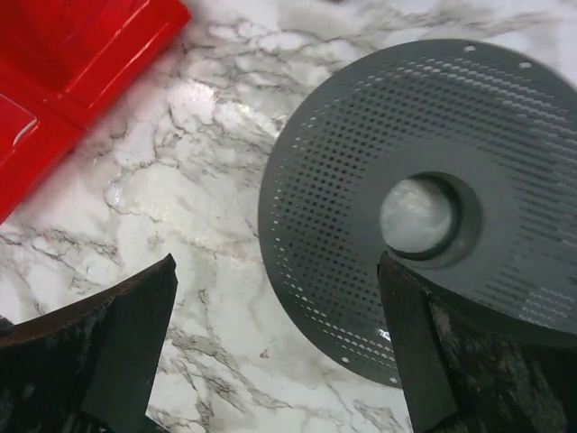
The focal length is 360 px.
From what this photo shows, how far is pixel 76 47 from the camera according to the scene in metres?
0.29

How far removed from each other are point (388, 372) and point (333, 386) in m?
0.09

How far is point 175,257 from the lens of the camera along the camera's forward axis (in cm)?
29.5

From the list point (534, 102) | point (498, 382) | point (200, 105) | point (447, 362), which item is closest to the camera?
point (498, 382)

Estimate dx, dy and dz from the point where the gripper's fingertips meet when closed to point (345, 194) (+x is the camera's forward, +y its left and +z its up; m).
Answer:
(0.054, -0.037, 0.033)

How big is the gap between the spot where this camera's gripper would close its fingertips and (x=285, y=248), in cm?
6.1

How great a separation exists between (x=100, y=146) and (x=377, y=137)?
9.27 inches

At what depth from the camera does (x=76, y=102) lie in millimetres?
259

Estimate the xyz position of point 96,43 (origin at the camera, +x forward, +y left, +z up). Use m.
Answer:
(0.290, 0.161, 0.145)

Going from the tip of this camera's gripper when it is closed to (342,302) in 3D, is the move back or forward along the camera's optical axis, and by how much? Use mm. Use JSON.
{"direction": "forward", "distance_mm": 58}

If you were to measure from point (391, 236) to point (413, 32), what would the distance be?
0.15 m

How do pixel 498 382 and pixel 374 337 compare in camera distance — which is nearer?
pixel 498 382

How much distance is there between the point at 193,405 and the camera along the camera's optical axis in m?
0.30

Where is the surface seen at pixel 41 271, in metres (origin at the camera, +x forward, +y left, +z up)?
(0.318, 0.226, -0.049)

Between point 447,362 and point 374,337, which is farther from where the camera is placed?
point 374,337

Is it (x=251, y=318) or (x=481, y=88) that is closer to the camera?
(x=481, y=88)

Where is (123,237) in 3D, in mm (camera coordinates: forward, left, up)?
(302, 143, -17)

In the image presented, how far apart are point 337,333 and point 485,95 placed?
0.512ft

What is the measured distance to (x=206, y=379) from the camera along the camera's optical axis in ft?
0.97

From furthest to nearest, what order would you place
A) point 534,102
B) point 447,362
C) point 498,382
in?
point 534,102 > point 447,362 > point 498,382

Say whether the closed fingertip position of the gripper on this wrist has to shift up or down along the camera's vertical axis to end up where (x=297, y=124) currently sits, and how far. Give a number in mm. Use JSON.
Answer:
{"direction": "up", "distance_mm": 74}

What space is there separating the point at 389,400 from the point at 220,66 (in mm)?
294

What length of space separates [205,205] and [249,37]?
5.37 inches

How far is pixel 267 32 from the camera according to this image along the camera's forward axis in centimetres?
27.2

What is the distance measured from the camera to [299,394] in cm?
28.5

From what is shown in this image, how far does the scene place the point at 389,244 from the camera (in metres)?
0.27

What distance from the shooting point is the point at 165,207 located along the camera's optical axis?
0.965ft
